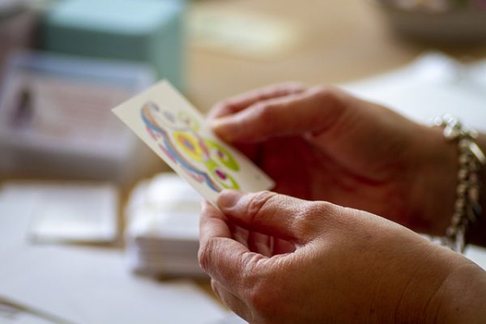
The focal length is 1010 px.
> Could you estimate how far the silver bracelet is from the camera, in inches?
Approx. 20.7 in.
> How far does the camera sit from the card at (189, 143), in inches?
Approx. 19.3 in.
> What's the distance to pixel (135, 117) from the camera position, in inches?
Approx. 18.5 in.
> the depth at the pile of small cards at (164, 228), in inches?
Approx. 21.1 in.
